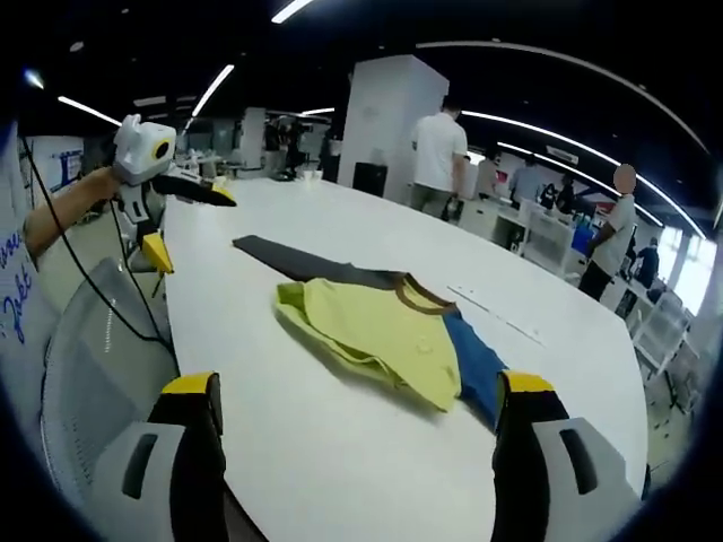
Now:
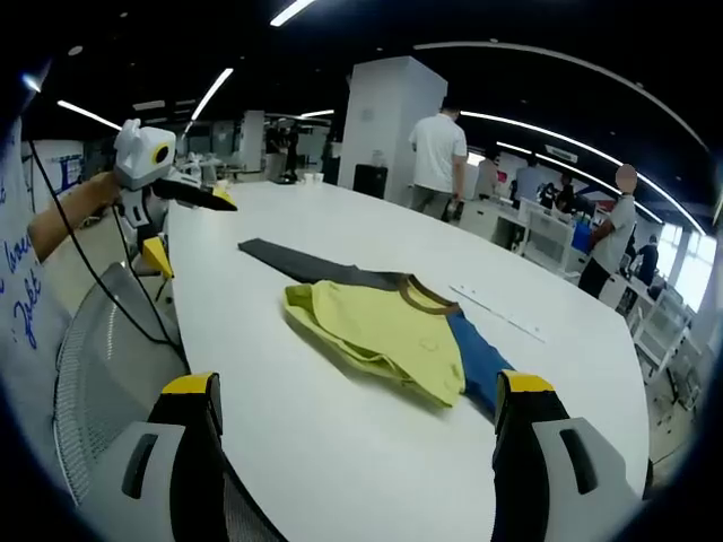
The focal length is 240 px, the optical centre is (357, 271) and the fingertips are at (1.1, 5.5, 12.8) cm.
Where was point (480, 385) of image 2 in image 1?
[476, 389]
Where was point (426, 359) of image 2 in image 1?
[420, 362]
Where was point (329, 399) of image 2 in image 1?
[318, 401]
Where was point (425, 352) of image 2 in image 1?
[419, 354]
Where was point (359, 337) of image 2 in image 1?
[352, 337]
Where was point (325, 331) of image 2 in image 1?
[317, 330]
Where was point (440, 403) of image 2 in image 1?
[434, 408]
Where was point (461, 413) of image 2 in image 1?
[456, 418]
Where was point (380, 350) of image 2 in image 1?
[372, 352]
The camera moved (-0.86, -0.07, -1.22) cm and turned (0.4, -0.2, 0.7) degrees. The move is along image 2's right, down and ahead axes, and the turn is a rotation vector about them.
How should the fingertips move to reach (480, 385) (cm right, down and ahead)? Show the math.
In image 1: (476, 389)
Lens distortion: too large to triangulate
Depth by eye ≈ 28.3 cm
Right of the camera ≈ 17.7 cm
Down from the camera ≈ 16.4 cm
Offset = (right, down, depth) − fingertips = (17.7, 16.4, 28.3) − (1.1, 5.5, 12.8) = (16.6, 10.9, 15.5) cm
Would closing now pinch that exact spot? no
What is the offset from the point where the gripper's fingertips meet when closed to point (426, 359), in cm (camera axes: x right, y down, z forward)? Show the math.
In image 1: (420, 362)
Lens distortion: small
Corrected for the turn = (420, 362) rotated by (-0.4, 0.2, -0.7) degrees = (422, 363)
Disparity in x = 422 − 426 = -4 px, too small to triangulate
Depth by eye ≈ 34.1 cm
Right of the camera ≈ 10.6 cm
Down from the camera ≈ 13.6 cm
Offset = (right, down, depth) − fingertips = (10.6, 13.6, 34.1) − (1.1, 5.5, 12.8) = (9.5, 8.1, 21.3) cm
Would closing now pinch that exact spot? no
